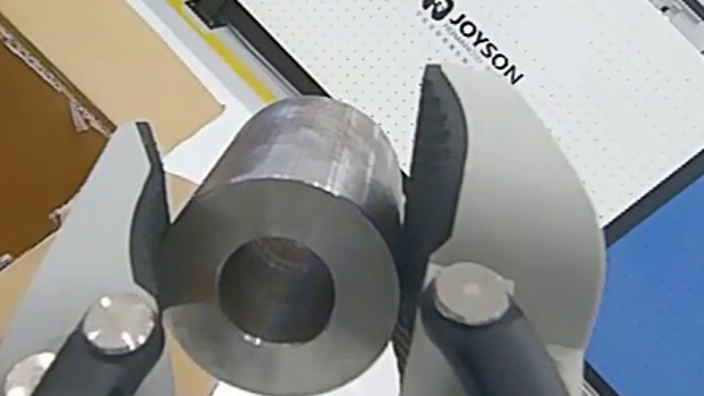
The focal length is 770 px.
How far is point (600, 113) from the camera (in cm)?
242.8
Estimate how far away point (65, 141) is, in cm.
50.5
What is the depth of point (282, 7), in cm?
273.3
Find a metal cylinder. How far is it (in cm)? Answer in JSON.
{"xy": [279, 260], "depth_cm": 11.6}
